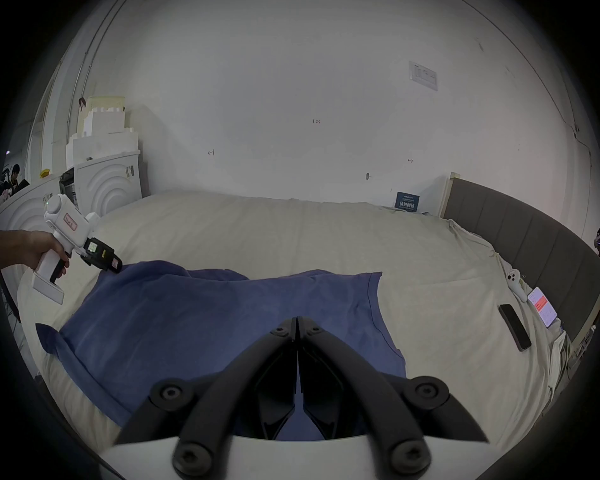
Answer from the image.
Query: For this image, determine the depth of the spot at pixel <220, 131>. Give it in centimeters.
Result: 89.8 cm or so.
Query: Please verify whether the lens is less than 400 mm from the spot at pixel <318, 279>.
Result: yes
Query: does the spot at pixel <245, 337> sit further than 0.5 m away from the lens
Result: no
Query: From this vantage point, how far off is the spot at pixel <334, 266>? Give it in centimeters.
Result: Maybe 41.6 cm.
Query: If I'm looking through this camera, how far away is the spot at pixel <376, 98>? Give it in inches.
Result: 30.2 in, roughly.
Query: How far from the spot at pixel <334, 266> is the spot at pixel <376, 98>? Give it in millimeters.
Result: approx 1014 mm
